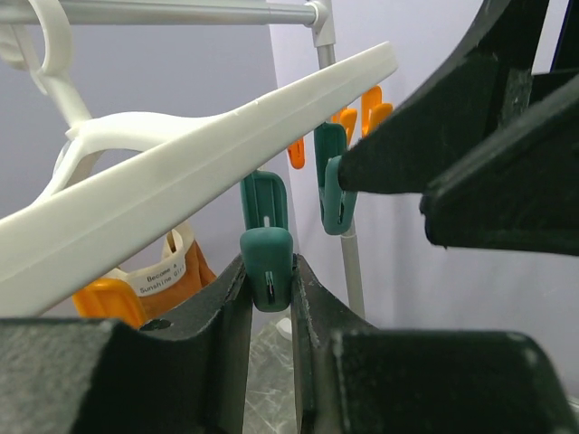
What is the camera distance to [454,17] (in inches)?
18.55

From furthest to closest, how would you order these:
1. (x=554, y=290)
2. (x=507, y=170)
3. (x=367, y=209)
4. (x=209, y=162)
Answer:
1. (x=367, y=209)
2. (x=554, y=290)
3. (x=209, y=162)
4. (x=507, y=170)

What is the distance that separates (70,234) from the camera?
79 mm

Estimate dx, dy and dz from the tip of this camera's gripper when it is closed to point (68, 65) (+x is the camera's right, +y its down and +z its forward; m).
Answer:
(-0.130, -0.112, 0.066)

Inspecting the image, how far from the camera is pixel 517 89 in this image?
13.1 cm

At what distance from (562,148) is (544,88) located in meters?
0.08

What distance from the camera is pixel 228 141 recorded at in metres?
0.12

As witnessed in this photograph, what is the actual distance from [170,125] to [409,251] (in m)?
0.54

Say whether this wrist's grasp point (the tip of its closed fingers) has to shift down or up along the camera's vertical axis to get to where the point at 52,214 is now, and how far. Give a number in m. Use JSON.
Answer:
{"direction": "up", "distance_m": 0.019}

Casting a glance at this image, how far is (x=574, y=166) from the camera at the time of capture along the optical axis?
2.88 inches

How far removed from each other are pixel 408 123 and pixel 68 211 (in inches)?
4.33

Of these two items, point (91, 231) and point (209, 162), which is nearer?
point (91, 231)

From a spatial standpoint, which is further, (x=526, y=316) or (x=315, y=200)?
(x=315, y=200)

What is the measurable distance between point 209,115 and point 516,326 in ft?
1.98

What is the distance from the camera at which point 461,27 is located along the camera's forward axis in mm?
470

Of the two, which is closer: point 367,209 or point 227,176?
point 227,176

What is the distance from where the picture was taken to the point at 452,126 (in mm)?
130

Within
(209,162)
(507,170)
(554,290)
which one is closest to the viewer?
(507,170)

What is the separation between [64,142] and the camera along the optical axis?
44.7 cm

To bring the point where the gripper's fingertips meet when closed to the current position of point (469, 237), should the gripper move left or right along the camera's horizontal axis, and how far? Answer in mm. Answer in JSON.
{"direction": "right", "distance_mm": 45}

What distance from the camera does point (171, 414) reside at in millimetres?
35

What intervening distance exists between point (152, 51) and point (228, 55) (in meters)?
0.14

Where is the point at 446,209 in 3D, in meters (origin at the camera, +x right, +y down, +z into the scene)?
(0.034, -0.002, 0.075)

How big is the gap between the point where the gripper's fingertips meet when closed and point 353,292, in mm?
431

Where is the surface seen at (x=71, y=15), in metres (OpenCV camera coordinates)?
(-0.132, -0.124, 0.213)

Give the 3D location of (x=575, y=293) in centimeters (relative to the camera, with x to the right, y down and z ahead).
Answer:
(40.0, 10.3, 48.7)
